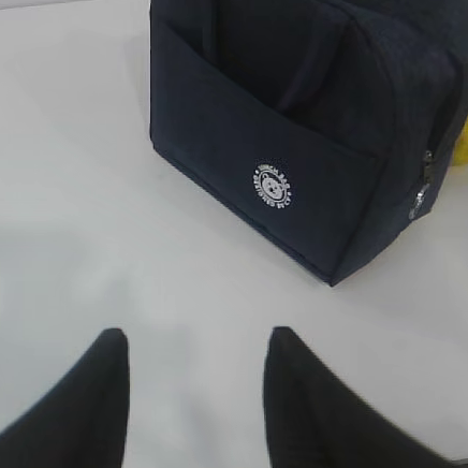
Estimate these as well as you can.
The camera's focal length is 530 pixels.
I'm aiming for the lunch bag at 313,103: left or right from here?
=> Right
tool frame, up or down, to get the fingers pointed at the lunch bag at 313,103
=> Up
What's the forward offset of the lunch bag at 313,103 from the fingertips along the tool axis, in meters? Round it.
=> About 0.21 meters
